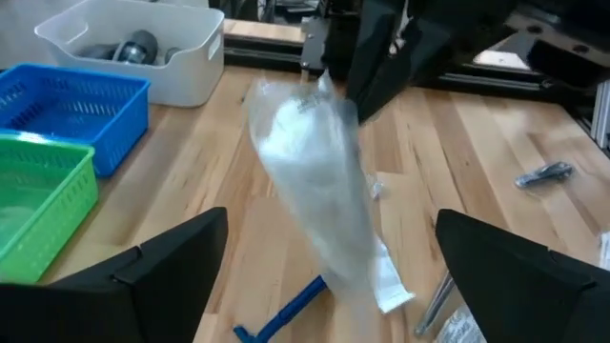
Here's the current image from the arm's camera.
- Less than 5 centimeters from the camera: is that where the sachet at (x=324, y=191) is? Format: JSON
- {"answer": false}
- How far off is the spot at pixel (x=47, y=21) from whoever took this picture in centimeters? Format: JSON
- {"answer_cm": 36.7}
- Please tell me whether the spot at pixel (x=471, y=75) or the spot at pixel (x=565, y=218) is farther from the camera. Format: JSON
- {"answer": "spot at pixel (x=471, y=75)"}
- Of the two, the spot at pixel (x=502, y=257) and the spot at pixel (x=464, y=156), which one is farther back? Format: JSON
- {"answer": "spot at pixel (x=464, y=156)"}
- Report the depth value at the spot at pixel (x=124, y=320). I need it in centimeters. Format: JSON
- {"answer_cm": 5.6}
